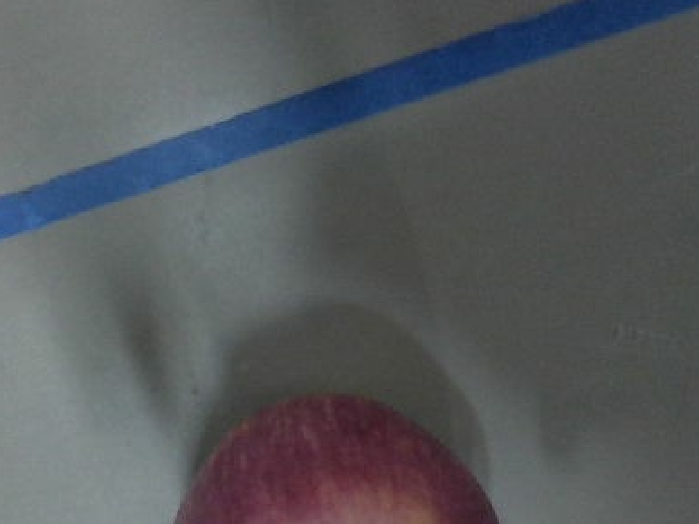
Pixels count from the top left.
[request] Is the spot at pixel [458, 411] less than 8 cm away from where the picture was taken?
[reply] No.
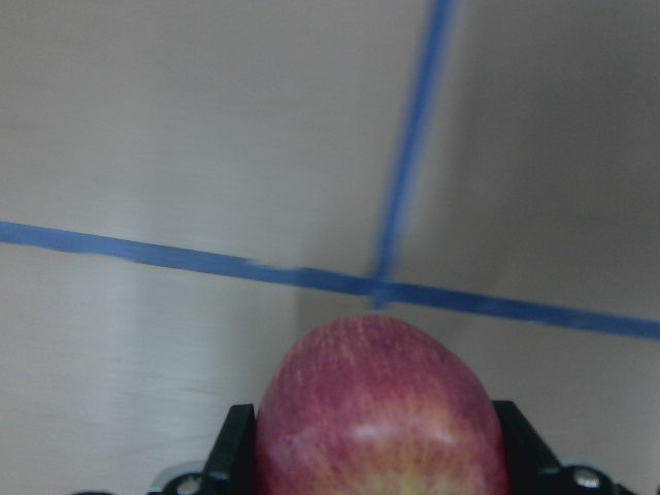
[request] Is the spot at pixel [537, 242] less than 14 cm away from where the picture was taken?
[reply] No.
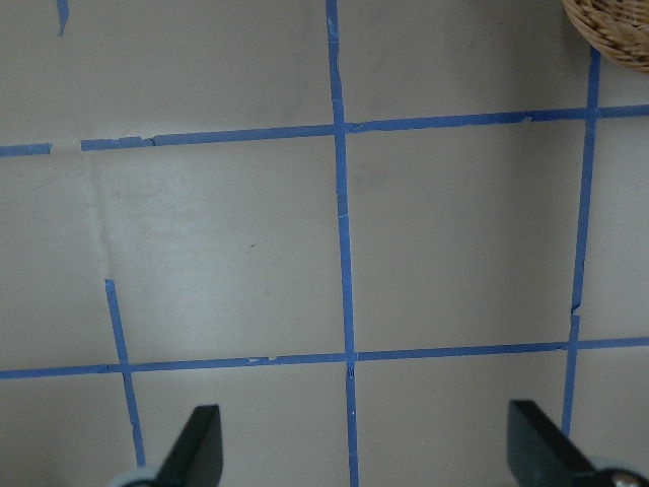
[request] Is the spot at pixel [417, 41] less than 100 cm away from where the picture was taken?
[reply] Yes.
